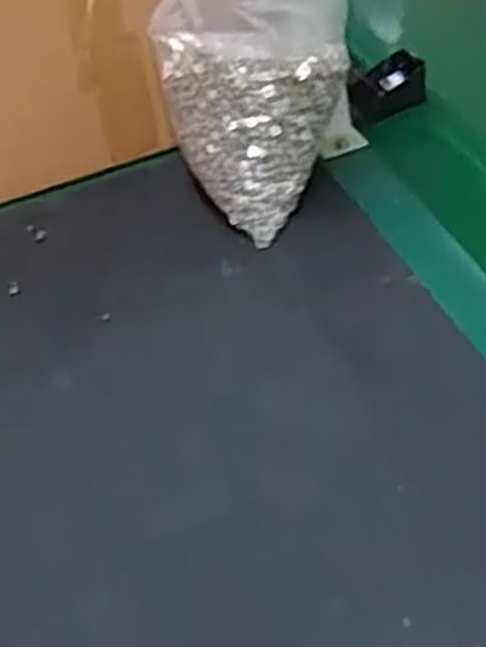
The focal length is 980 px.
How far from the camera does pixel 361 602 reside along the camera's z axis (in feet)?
1.572

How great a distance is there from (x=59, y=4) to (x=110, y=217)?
0.172m

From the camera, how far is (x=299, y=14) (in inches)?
25.70

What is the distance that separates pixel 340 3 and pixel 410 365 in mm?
261

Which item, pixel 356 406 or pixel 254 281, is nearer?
pixel 356 406

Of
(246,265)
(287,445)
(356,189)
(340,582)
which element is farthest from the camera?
(356,189)

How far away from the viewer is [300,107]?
0.690m

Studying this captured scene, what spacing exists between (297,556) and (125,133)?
45.0 cm

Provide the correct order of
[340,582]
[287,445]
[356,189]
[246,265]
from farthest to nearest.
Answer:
[356,189], [246,265], [287,445], [340,582]

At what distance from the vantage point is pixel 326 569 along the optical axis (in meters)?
0.496

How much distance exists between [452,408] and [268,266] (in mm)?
185

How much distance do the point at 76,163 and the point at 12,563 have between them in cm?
40.9

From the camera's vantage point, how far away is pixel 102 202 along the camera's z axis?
803 millimetres

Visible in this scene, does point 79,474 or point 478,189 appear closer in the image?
point 79,474

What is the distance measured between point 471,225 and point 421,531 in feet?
1.279

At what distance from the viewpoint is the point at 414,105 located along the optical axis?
0.840 m

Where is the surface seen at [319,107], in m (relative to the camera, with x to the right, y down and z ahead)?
(0.056, -0.158, 0.704)

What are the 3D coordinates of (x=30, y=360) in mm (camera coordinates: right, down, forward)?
(-137, 22, 649)

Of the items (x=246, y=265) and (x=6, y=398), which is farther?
(x=246, y=265)

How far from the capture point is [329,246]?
2.269 feet

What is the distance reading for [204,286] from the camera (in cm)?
67.7

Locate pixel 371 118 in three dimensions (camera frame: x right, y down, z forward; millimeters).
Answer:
(114, -181, 851)

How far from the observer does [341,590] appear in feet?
1.597
